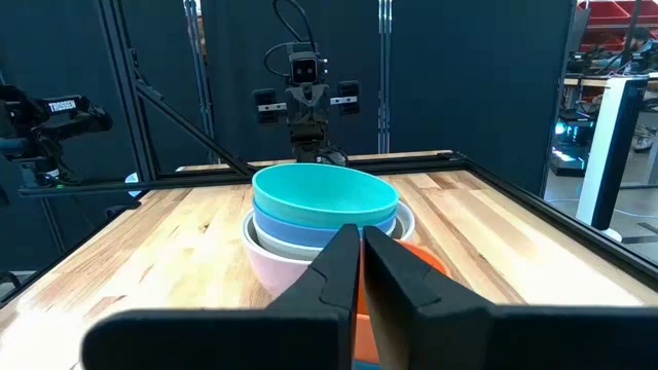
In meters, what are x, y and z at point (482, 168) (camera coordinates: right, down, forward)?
(0.348, -0.040, 0.745)

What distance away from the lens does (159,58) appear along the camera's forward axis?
1.564 metres

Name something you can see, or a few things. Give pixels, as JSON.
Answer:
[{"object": "small orange-red cup", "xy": [427, 261]}]

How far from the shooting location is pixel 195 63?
1.564 metres

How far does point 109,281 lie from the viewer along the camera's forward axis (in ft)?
1.390

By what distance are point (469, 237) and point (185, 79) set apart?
154.2 cm

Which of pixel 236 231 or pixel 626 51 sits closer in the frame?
pixel 236 231

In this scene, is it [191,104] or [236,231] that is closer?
[236,231]

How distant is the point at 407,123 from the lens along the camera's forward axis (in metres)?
1.632

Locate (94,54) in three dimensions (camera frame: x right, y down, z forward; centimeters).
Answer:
(-101.0, -56.7, 142.8)

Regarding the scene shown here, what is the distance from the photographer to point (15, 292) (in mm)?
408

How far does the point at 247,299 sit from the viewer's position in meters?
0.379

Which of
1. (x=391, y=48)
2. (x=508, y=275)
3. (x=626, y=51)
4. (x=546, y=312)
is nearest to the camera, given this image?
(x=546, y=312)

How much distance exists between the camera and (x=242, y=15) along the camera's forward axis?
4.931 ft

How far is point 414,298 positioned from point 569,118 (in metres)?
3.923

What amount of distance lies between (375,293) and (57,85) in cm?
190.5

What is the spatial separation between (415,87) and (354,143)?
15.47 inches

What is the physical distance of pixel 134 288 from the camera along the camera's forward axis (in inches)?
16.04
